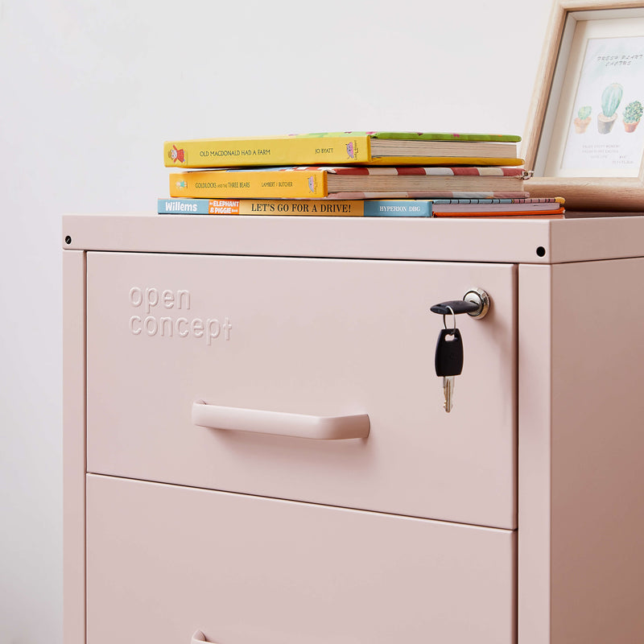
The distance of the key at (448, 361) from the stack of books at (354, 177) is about 179 mm.
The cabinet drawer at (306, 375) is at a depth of 1074 mm.
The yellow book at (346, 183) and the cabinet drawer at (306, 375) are 152 mm apart.
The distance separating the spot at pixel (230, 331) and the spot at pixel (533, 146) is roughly 363 mm.
